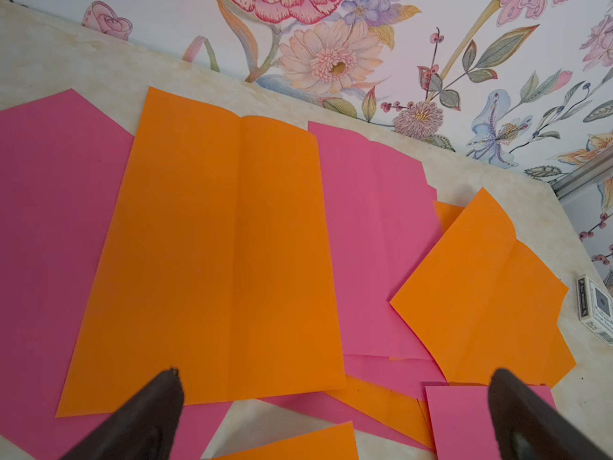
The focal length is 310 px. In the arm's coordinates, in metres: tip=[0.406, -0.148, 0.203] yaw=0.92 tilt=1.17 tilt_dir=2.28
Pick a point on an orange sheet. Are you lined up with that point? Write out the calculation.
Orange sheet: pixel (211, 298)
Going straight down, the gripper lands at: (221, 434)
Gap right in the picture ~ -0.029 m
Gap up in the picture ~ 0.091 m
Picture right, in the arm's axes = (cos(yaw), sin(yaw)) = (cos(0.92), sin(0.92)) = (0.606, 0.796)
Picture up, in the arm's axes = (-sin(yaw), cos(yaw)) = (-0.796, 0.606)
Move = gap right * picture right + gap up * picture up = -0.029 * (0.606, 0.796) + 0.091 * (-0.796, 0.606) = (-0.090, 0.032) m
New position = tip + move = (0.406, -0.148) + (-0.090, 0.032) = (0.316, -0.116) m
Distance to move = sqrt((-0.090)**2 + 0.032**2) = 0.096 m
Lined up (within 0.02 m)? 0.096 >= 0.02, so no
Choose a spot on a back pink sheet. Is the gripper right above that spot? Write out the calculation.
Back pink sheet: pixel (6, 196)
Going straight down, the gripper lands at: (221, 434)
Gap right in the picture ~ -0.195 m
Gap up in the picture ~ 0.138 m
Picture right, in the arm's axes = (cos(yaw), sin(yaw)) = (cos(0.92), sin(0.92)) = (0.606, 0.796)
Picture up, in the arm's axes = (-sin(yaw), cos(yaw)) = (-0.796, 0.606)
Move = gap right * picture right + gap up * picture up = -0.195 * (0.606, 0.796) + 0.138 * (-0.796, 0.606) = (-0.228, -0.072) m
New position = tip + move = (0.406, -0.148) + (-0.228, -0.072) = (0.178, -0.220) m
Distance to move = sqrt((-0.228)**2 + (-0.072)**2) = 0.239 m
Lined up (within 0.02 m)? 0.239 >= 0.02, so no
